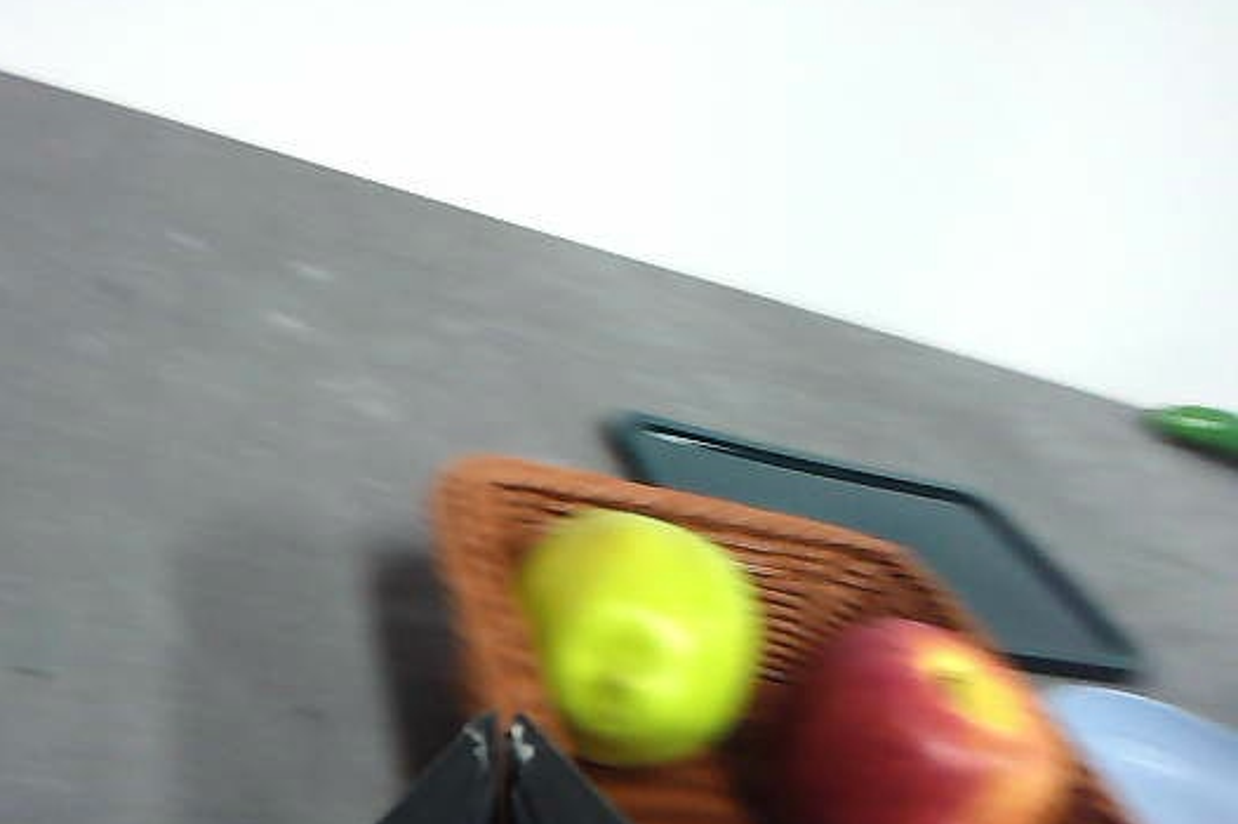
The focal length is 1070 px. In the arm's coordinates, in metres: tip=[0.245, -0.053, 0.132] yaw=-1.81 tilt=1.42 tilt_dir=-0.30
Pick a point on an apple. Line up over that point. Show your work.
Apple: at (643, 615)
Spot straight below the gripper: below the picture
Gap right in the picture ≈ 0.056 m
Gap up in the picture ≈ 0.123 m
Picture right, in the arm's axes = (cos(yaw), sin(yaw)) = (cos(-1.81), sin(-1.81)) = (-0.237, -0.972)
Picture up, in the arm's axes = (-sin(yaw), cos(yaw)) = (0.972, -0.237)
Move = gap right × picture right + gap up × picture up = 0.056 × (-0.237, -0.972) + 0.123 × (0.972, -0.237) = (0.106, -0.084) m
Target = tip + move = (0.245, -0.053) + (0.106, -0.084) = (0.351, -0.137) m
Distance to move = √(0.106² + (-0.084)²) = 0.135 m
Lined up before the move (within 0.02 m)? 0.135 ≥ 0.02, so no
